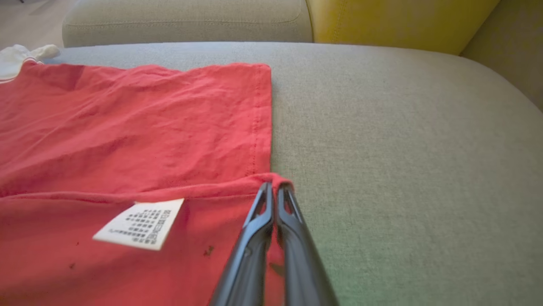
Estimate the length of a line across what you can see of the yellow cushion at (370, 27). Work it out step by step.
Real size ≈ 31.7 cm
Opposite edges: (312, 27), (478, 27)
Size in the image = 478 − 312 = 166 px
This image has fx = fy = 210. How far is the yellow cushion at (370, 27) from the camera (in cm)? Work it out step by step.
Distance from the camera = focal length × real size ÷ size in the image = 210 × 31.7 ÷ 166 = 40.1 cm
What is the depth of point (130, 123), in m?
0.18
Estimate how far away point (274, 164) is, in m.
0.17
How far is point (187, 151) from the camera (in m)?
0.17
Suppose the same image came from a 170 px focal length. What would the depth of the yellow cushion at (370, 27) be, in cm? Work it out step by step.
Distance from the camera = focal length × real size ÷ size in the image = 170 × 31.7 ÷ 166 = 32.5 cm
